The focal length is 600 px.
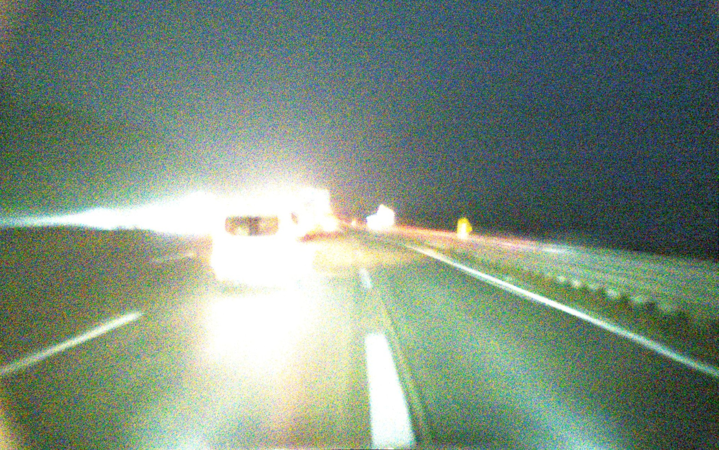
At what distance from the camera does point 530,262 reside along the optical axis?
17188mm

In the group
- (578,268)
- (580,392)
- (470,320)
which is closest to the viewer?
(580,392)

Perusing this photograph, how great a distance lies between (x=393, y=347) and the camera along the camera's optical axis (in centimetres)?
746

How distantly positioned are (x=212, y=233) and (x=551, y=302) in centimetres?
691

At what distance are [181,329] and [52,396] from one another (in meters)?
3.20

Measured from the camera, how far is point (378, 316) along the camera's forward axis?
9872 millimetres

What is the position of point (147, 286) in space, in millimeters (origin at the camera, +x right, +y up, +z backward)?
(-4895, -1396, -13607)

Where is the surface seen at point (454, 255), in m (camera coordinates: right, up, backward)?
(3.93, -1.44, -26.68)

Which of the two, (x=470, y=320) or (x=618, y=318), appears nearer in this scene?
(x=470, y=320)

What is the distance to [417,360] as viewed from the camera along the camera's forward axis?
682 cm

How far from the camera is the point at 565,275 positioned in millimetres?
14564

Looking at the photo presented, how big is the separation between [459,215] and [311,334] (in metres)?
19.8

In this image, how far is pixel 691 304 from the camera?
29.2ft

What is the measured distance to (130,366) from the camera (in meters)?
6.31

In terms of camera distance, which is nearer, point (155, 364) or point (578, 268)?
point (155, 364)

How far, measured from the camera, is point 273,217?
37.1ft

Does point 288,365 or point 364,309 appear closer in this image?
point 288,365

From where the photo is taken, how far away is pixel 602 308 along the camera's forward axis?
11253 mm

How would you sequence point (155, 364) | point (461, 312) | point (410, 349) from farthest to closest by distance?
point (461, 312) > point (410, 349) > point (155, 364)

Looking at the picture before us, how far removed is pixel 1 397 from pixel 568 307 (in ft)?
30.8

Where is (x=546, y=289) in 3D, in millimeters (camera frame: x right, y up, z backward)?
(4235, -1515, -14131)

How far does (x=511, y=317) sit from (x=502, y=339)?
1.76 metres

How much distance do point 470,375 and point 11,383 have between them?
4475 mm
